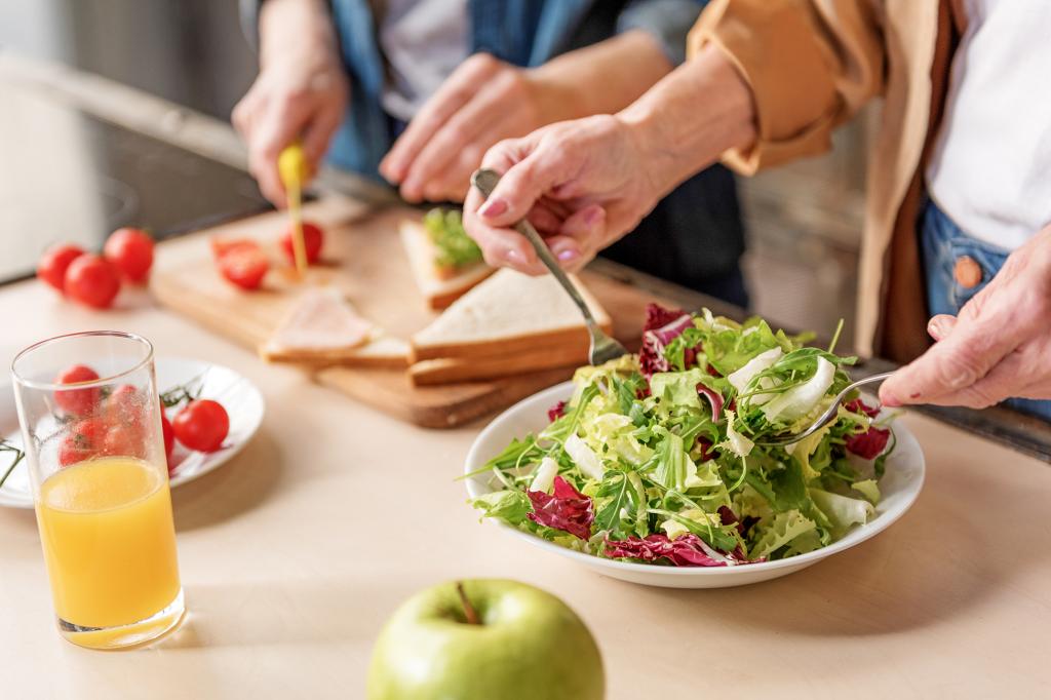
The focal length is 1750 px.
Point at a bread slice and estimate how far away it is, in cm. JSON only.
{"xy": [511, 319], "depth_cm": 118.7}
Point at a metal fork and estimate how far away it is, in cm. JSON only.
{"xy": [542, 253], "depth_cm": 107.1}
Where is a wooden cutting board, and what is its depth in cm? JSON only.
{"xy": [368, 290], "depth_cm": 131.7}
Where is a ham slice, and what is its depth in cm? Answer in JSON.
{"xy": [318, 329], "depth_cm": 119.9}
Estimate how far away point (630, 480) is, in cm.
91.7
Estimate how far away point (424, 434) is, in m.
1.107
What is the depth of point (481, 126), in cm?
128.5
